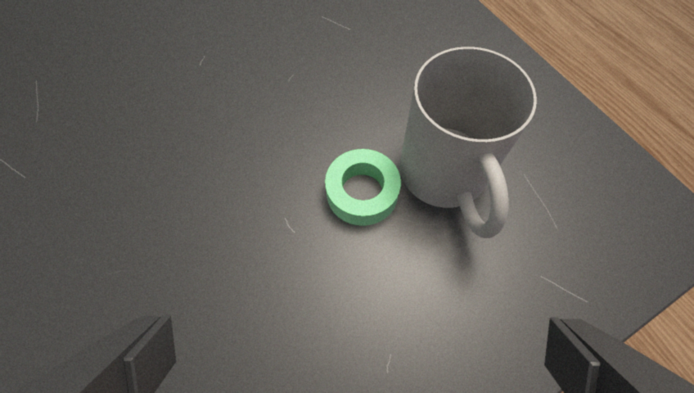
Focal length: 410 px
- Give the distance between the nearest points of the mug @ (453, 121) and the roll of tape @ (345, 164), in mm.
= 6
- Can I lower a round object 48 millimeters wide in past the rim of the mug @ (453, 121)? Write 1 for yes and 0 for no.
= 1
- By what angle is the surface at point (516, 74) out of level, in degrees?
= 90
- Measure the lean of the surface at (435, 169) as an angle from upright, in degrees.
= 1
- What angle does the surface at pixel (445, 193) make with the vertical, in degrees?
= 1
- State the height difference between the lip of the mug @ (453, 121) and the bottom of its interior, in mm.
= 85
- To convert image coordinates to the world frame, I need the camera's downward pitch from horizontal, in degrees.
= 64
